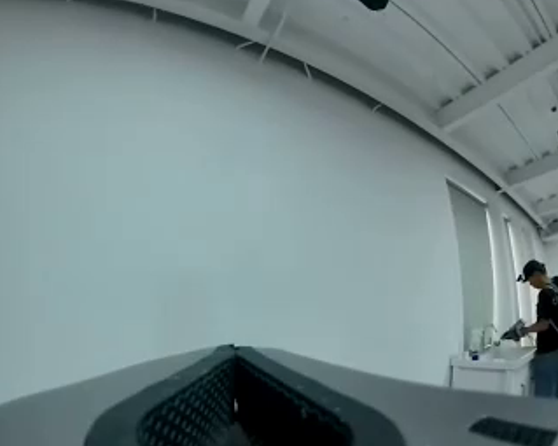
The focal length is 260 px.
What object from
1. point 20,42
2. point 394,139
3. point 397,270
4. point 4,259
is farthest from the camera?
point 394,139

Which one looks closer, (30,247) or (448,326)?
(30,247)

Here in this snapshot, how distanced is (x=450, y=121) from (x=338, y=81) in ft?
3.362

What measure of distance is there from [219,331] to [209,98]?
1.176 meters

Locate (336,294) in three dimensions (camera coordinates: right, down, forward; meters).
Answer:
(0.310, 0.378, 1.385)

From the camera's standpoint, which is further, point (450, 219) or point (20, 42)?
point (450, 219)

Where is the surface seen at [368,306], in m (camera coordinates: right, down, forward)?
(0.517, 0.478, 1.476)

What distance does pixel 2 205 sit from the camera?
0.691 metres

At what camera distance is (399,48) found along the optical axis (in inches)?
62.85

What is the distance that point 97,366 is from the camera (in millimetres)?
756

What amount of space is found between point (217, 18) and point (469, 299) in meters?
2.851

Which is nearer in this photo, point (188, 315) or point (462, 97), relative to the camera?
point (188, 315)

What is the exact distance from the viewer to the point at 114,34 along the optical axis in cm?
111.6

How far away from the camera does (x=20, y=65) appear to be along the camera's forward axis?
80.4cm

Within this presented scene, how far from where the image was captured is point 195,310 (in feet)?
3.293

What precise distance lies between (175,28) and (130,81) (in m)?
0.568

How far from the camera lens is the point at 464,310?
1989 mm

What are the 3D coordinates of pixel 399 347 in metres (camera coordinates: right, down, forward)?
(0.766, 0.767, 1.536)

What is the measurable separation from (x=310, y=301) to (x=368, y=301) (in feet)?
1.353

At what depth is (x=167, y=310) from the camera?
947 mm

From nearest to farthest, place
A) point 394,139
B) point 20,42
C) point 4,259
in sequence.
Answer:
point 4,259
point 20,42
point 394,139

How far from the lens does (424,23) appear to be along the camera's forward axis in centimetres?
138.5

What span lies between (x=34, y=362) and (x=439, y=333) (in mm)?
2379
